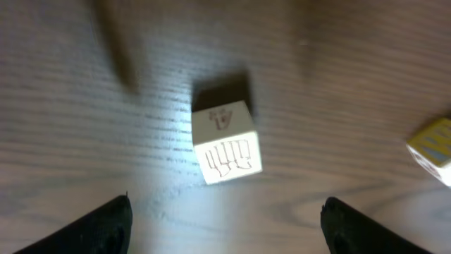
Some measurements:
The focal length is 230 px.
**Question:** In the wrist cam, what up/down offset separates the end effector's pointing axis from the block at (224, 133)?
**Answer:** 2.0 cm up

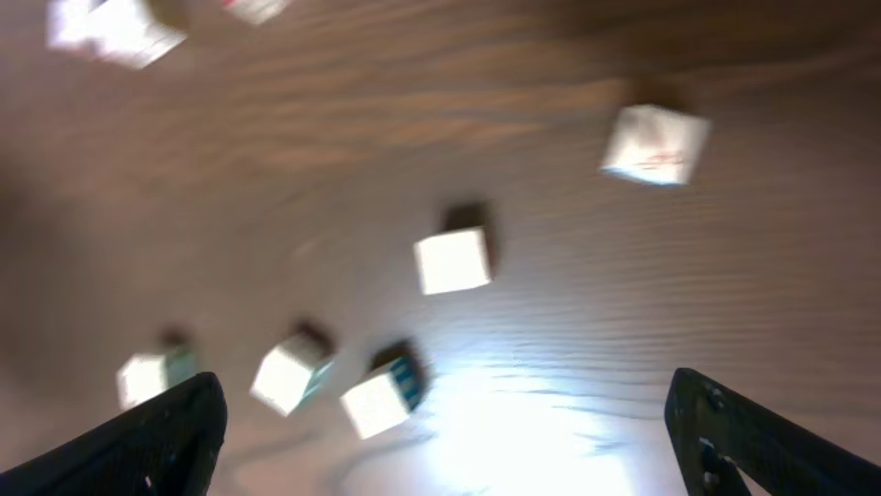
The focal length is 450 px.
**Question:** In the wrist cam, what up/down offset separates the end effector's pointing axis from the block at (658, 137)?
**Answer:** 3.2 cm up

